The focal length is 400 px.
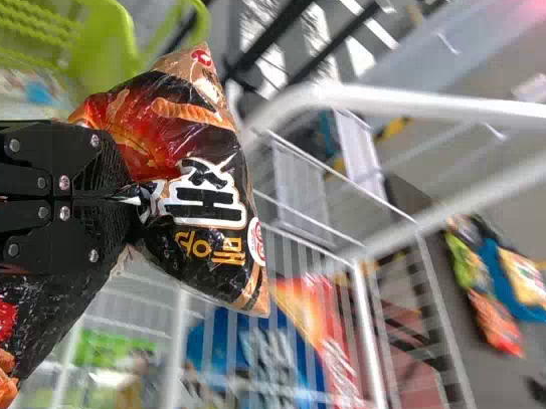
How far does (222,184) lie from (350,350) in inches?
12.83

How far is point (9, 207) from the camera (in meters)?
0.110

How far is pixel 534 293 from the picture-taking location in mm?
1269

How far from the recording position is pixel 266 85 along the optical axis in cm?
248.7

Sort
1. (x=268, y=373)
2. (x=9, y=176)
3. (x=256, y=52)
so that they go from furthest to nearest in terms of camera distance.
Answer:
(x=256, y=52)
(x=268, y=373)
(x=9, y=176)

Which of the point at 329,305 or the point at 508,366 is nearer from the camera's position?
the point at 329,305

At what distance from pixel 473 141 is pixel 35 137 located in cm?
161.8

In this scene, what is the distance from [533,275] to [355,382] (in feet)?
3.855

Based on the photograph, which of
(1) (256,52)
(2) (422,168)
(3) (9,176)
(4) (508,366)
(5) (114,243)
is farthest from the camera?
(1) (256,52)

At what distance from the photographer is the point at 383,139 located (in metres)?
2.081

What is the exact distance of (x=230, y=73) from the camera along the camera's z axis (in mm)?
2206

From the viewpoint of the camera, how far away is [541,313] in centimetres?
136.2

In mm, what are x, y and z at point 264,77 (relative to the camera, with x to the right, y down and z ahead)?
(-52, -816, 2527)

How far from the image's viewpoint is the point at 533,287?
1278mm

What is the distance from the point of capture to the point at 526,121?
0.333 meters

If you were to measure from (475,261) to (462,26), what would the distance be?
1124 mm

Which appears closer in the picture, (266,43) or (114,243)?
(114,243)

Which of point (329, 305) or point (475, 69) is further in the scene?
point (475, 69)

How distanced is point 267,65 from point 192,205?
8.657ft

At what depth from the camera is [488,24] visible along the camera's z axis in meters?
1.720

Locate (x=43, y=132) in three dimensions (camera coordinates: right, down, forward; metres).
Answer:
(-0.073, -0.023, 0.123)

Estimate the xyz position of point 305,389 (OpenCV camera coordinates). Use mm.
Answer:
(33, 188, 405)

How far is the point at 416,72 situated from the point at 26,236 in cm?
212.4
